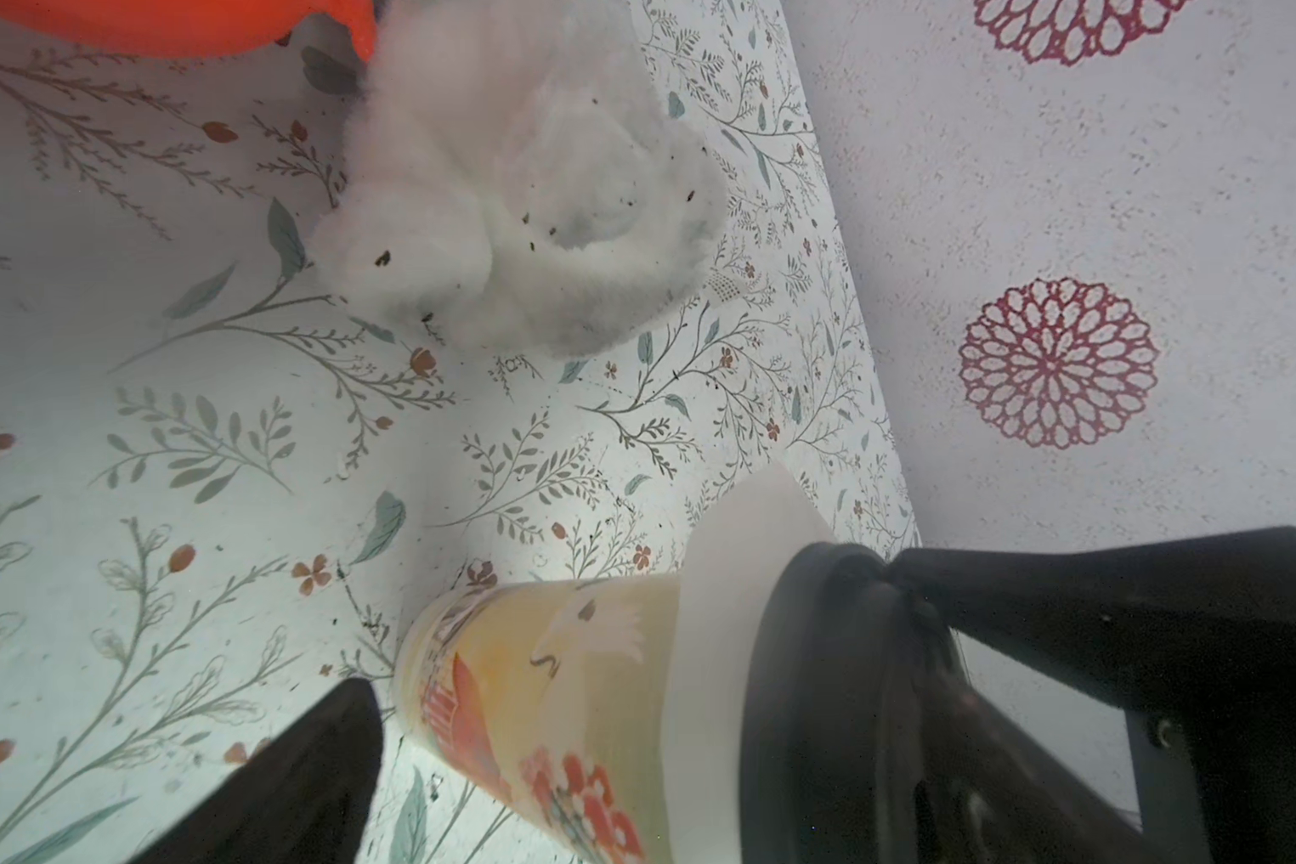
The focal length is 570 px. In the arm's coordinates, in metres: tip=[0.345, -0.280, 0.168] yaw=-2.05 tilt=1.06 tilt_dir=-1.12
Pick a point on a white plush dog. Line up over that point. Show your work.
White plush dog: pixel (527, 221)
Where the gripper would land: (324, 636)
Gap right in the picture ≈ 0.004 m
Gap up in the picture ≈ 0.115 m
Picture right, in the arm's axes = (cos(yaw), sin(yaw)) = (cos(-2.05), sin(-2.05)) = (-0.461, -0.887)
Picture up, in the arm's axes = (-sin(yaw), cos(yaw)) = (0.887, -0.461)
Move = gap right · picture right + gap up · picture up = 0.004 · (-0.461, -0.887) + 0.115 · (0.887, -0.461) = (0.100, -0.057) m
New position = tip + move = (0.345, -0.280) + (0.100, -0.057) = (0.445, -0.337) m
Distance to move = √(0.100² + (-0.057)²) = 0.115 m
Lined up before the move (within 0.02 m)? 0.115 ≥ 0.02, so no
